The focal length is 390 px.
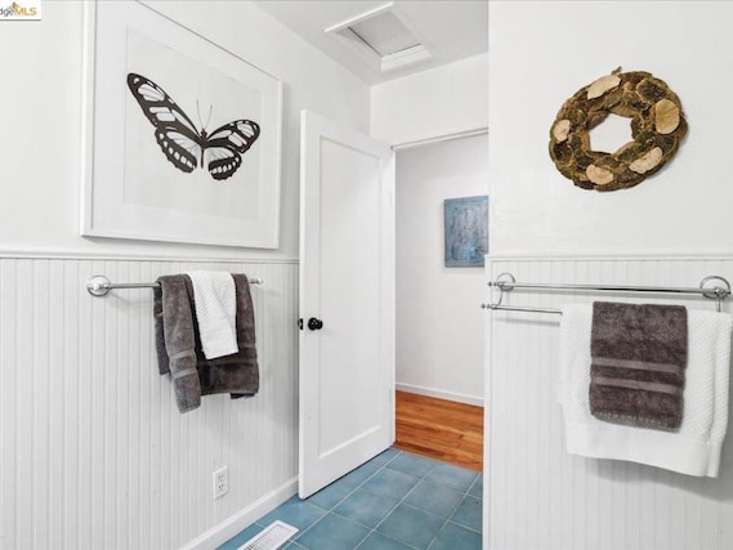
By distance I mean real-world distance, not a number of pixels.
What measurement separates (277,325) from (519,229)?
1243mm

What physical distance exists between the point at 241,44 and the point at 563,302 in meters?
1.77

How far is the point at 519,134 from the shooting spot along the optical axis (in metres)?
1.49

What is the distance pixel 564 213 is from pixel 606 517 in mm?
1041

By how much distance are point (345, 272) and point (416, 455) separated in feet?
4.30

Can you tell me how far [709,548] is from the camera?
1.20 metres

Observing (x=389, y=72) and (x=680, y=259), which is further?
(x=389, y=72)

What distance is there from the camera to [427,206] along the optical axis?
376cm

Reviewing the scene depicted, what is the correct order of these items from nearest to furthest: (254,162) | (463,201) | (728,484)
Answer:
(728,484) → (254,162) → (463,201)

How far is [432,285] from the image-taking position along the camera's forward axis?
12.3ft

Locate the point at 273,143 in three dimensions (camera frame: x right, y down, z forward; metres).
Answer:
(-0.46, -0.65, 1.94)

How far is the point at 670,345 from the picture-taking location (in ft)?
3.69

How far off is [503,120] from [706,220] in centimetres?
74

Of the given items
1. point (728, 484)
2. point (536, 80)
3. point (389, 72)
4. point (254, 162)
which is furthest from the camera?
point (389, 72)

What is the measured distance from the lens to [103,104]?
1313 mm

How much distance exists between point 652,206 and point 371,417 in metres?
1.90

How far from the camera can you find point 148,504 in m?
1.46

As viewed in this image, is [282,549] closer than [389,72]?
Yes

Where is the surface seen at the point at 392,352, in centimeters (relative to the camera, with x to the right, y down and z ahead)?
(17, 52, 265)

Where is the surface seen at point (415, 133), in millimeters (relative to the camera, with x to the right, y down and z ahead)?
(312, -906, 2521)

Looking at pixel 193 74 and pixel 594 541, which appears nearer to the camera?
pixel 594 541

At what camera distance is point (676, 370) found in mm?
1115

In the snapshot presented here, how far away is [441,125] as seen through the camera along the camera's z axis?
243cm
